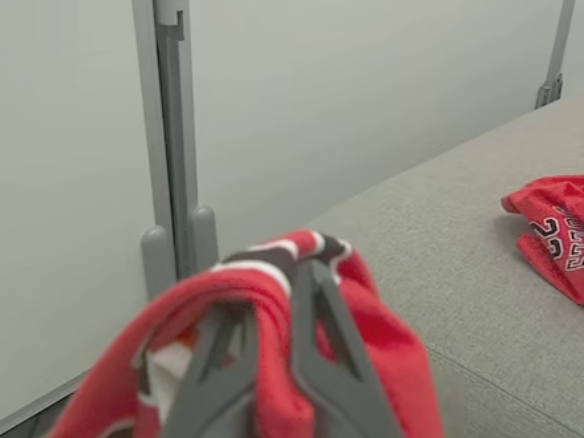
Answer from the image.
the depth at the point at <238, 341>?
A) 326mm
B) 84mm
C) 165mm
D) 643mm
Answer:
B
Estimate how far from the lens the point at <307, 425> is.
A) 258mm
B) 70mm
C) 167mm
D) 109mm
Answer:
B
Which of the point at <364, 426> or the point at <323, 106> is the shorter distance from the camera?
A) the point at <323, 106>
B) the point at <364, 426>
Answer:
B
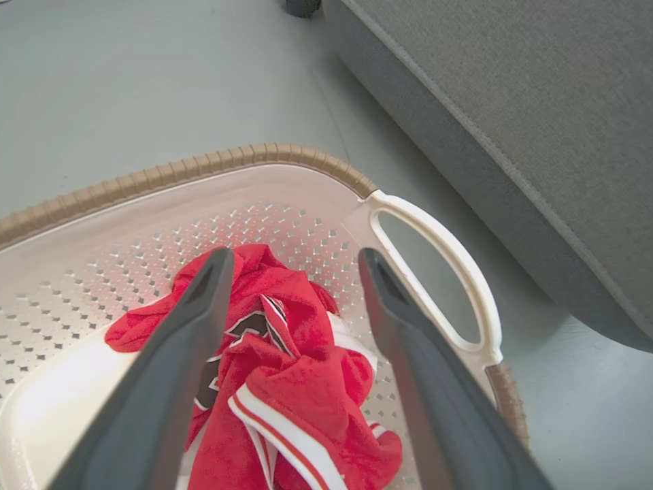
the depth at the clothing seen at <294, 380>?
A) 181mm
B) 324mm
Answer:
A
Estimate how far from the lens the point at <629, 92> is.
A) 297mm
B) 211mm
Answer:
B
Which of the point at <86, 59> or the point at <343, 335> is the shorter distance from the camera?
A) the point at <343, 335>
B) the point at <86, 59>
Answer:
A
